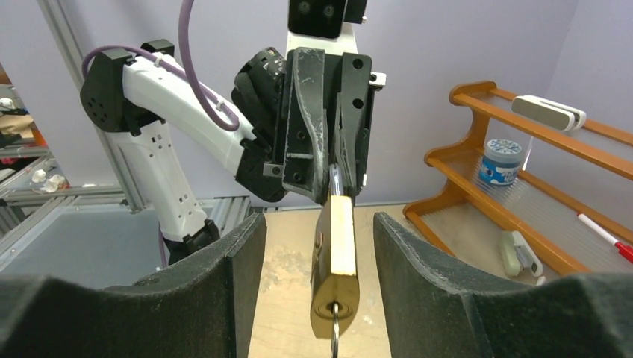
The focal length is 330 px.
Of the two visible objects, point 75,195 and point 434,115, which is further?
point 75,195

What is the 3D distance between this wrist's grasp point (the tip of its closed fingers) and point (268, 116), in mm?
194

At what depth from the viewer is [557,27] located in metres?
0.673

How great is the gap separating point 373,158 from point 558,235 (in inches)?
17.02

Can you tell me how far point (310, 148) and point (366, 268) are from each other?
488mm

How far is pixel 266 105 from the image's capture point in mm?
311

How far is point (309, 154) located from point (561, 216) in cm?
51.5

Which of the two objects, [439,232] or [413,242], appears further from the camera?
[439,232]

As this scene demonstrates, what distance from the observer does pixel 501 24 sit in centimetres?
66.7

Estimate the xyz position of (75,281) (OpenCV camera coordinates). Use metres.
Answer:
(-0.512, 0.201, 0.662)

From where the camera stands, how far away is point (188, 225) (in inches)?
20.96

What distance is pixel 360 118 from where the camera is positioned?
0.211m

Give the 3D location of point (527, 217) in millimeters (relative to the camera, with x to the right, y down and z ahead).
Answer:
(343, 55, 539)

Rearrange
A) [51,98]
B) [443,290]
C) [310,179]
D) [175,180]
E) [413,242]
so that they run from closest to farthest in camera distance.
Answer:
[443,290], [413,242], [310,179], [175,180], [51,98]

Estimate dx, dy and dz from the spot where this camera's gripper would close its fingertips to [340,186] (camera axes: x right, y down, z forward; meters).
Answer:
(0.010, -0.014, 0.009)

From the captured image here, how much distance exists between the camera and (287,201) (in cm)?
87.5

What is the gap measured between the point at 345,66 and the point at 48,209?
1035 mm

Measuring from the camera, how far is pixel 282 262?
69.0 centimetres

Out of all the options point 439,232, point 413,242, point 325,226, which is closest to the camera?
point 413,242

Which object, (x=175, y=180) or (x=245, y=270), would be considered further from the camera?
(x=175, y=180)

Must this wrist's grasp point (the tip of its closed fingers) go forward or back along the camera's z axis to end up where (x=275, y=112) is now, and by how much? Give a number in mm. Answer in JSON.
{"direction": "forward", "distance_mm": 160}

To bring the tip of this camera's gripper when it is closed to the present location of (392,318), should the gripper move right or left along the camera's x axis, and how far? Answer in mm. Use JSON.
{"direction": "right", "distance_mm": 25}

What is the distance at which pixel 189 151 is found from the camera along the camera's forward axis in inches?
32.02

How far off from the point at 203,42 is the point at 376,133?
434 mm

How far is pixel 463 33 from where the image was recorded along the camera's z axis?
675 millimetres

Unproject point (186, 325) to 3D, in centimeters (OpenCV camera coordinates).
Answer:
(-2.6, 2.7, 6.2)

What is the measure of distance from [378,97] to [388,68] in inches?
2.59
